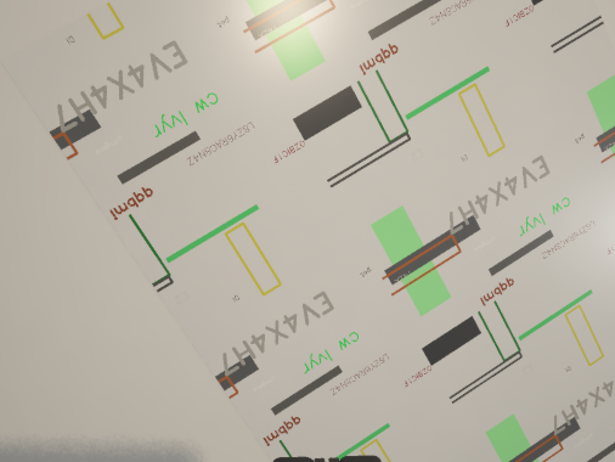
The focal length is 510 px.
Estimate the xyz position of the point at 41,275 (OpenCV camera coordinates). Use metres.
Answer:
(-0.096, 0.016, 0.184)

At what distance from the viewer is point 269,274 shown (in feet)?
0.648

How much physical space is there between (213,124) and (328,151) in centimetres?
4.4

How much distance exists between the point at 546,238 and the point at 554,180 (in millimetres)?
25

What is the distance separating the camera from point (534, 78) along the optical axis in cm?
20.9

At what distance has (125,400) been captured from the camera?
0.193 m

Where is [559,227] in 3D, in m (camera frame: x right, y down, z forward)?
(0.108, -0.001, 0.217)

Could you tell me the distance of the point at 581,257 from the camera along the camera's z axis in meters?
0.220

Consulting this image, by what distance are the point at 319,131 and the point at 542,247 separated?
4.27 inches

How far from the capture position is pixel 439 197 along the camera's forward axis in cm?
20.6

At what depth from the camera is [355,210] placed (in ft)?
0.659

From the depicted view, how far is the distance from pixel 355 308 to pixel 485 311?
0.058 m

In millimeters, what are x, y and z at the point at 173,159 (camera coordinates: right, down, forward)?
(-49, -26, 188)

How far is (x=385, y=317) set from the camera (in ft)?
0.680

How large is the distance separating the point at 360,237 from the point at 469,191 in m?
0.050

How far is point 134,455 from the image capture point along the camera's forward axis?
0.640 ft

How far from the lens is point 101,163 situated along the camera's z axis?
0.603 ft
